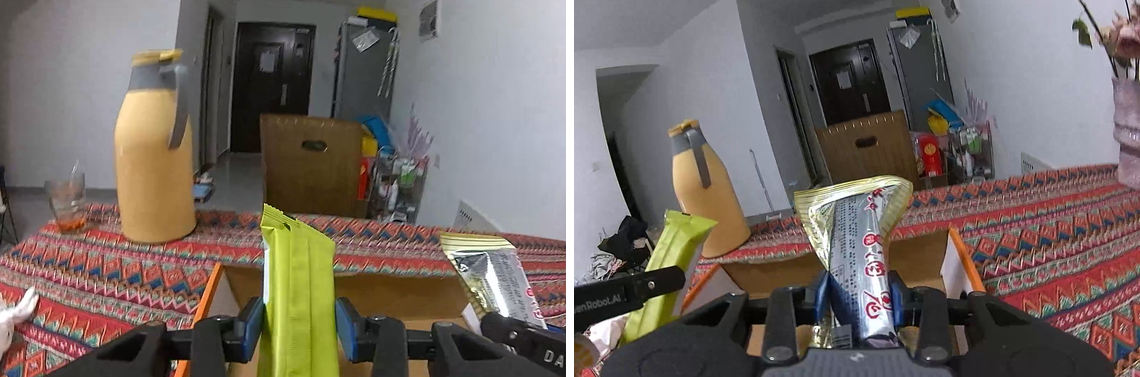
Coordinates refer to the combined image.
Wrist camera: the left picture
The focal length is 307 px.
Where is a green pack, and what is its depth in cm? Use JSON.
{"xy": [298, 308], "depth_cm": 14.1}
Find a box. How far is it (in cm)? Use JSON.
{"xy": [387, 288], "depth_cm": 33.2}
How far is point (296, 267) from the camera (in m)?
0.16
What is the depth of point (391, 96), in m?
2.73
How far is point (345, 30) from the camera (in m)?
2.46
